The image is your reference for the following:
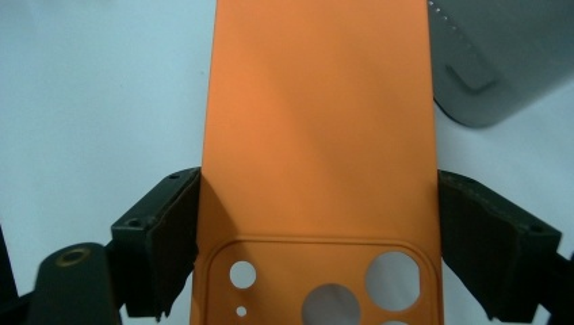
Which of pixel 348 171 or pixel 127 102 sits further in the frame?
pixel 127 102

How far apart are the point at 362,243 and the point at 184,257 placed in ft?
0.148

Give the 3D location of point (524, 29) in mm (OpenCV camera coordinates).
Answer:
(137, -76, 168)

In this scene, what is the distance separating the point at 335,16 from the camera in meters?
0.091

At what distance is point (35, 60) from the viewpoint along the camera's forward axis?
0.185 meters

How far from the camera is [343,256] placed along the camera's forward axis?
7.6 centimetres

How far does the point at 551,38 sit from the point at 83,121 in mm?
272

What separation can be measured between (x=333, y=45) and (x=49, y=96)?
0.595 ft

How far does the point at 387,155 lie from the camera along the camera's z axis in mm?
82

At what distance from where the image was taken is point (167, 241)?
0.064m

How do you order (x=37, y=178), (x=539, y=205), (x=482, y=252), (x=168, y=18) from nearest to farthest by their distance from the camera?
(x=482, y=252) → (x=539, y=205) → (x=37, y=178) → (x=168, y=18)

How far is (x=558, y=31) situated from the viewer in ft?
0.544

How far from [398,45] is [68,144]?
17.9 cm

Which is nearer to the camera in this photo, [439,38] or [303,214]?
[303,214]

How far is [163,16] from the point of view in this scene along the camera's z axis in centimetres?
18.8

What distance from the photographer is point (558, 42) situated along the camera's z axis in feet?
0.538

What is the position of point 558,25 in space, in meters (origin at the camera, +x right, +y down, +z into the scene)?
(0.155, -0.078, 0.167)

